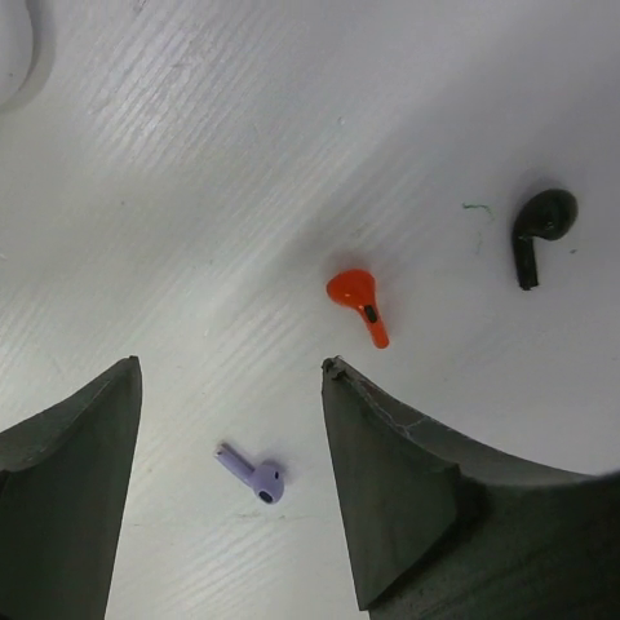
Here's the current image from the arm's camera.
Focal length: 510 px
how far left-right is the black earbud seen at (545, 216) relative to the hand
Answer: 9.5 centimetres right
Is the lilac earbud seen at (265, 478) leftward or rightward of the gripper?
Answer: right
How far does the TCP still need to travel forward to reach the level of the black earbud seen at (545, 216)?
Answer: ~3.6 centimetres
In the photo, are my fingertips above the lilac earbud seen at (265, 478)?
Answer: yes
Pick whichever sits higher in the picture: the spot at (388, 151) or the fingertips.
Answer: the spot at (388, 151)
